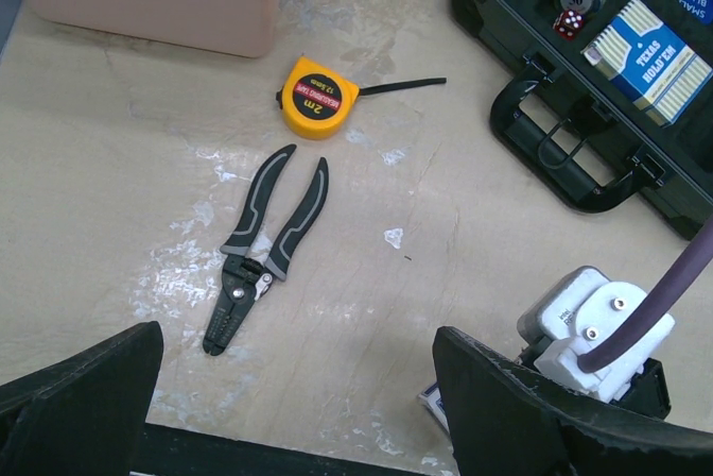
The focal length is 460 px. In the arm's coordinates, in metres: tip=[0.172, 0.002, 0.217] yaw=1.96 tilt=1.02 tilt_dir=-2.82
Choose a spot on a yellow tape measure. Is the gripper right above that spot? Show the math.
Yellow tape measure: at (318, 96)
Where the gripper would land: (275, 335)
Offset right in the picture ≈ 0.029 m
Offset up in the picture ≈ 0.189 m
Picture right, in the arm's axes = (cos(yaw), sin(yaw)) = (cos(1.96), sin(1.96)) = (-0.379, 0.925)
Picture up, in the arm's axes = (-sin(yaw), cos(yaw)) = (-0.925, -0.379)
Move = offset right × picture right + offset up × picture up = 0.029 × (-0.379, 0.925) + 0.189 × (-0.925, -0.379) = (-0.186, -0.045) m
Target = tip + move = (0.172, 0.002) + (-0.186, -0.045) = (-0.014, -0.043) m
Length of the move = √((-0.186)² + (-0.045)²) = 0.191 m
Lined up (within 0.02 m)? 0.191 ≥ 0.02, so no
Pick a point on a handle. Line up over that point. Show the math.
Handle: at (302, 218)
Where the gripper would land: (275, 335)
Offset right in the picture ≈ 0.019 m
Offset up in the picture ≈ 0.091 m
Picture right, in the arm's axes = (cos(yaw), sin(yaw)) = (cos(1.96), sin(1.96)) = (-0.379, 0.925)
Picture up, in the arm's axes = (-sin(yaw), cos(yaw)) = (-0.925, -0.379)
Move = offset right × picture right + offset up × picture up = 0.019 × (-0.379, 0.925) + 0.091 × (-0.925, -0.379) = (-0.091, -0.017) m
Target = tip + move = (0.172, 0.002) + (-0.091, -0.017) = (0.081, -0.015) m
Length of the move = √((-0.091)² + (-0.017)²) = 0.093 m
Lined up before the move (within 0.02 m)? 0.093 ≥ 0.02, so no
